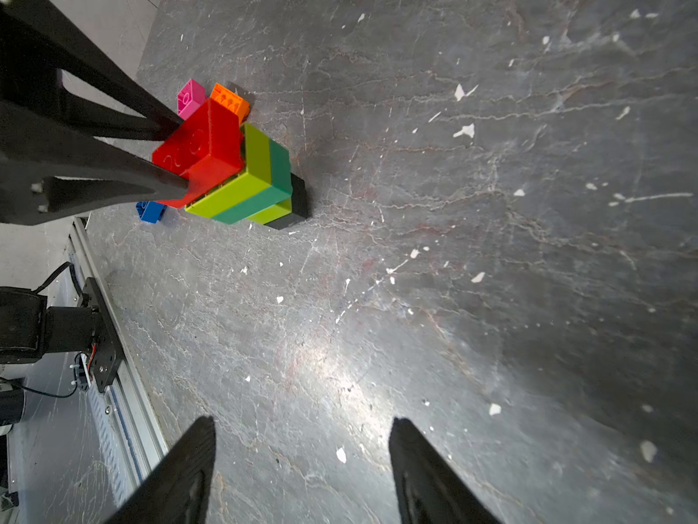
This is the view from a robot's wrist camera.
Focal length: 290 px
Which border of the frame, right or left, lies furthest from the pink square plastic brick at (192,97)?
right
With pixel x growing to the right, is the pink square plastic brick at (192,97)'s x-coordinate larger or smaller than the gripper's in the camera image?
smaller
